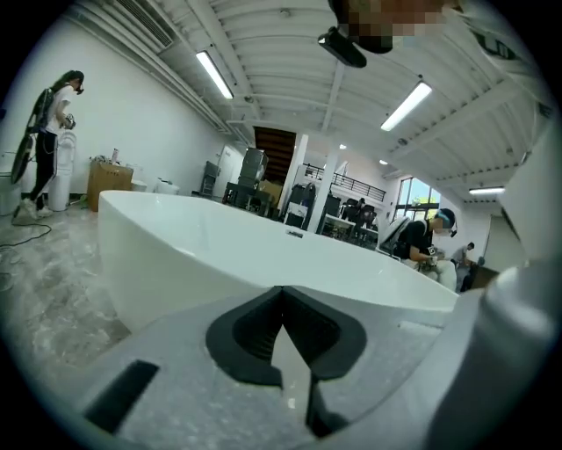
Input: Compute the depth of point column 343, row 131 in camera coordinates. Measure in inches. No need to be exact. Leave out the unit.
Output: 108
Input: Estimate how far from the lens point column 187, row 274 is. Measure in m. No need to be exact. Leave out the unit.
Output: 0.22
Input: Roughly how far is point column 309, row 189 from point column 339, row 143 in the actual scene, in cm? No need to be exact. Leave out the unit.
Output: 140
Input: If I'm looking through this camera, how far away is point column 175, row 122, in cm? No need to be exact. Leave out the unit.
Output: 222
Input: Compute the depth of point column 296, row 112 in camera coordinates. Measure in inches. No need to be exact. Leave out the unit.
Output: 103
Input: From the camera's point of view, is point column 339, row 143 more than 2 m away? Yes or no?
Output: Yes
